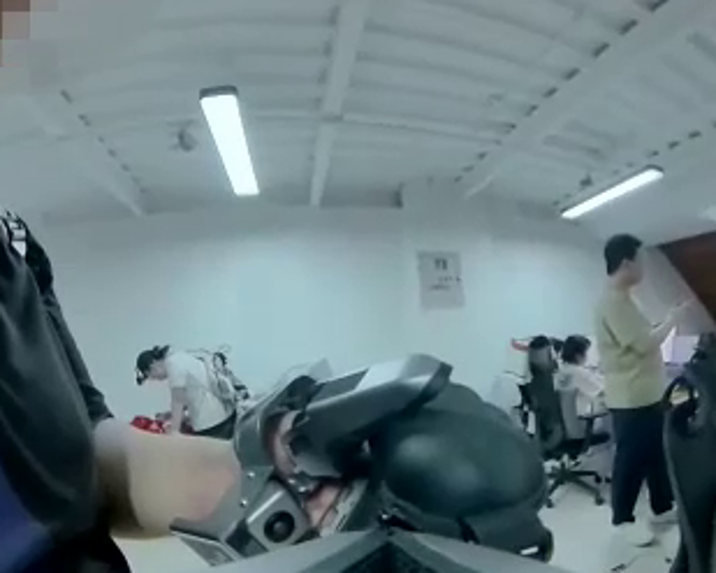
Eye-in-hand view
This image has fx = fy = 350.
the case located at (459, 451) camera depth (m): 0.13
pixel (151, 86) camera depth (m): 2.12
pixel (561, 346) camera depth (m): 2.47
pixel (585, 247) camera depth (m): 4.12
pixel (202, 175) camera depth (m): 3.29
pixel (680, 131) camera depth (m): 2.38
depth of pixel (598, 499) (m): 1.87
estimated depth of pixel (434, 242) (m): 3.76
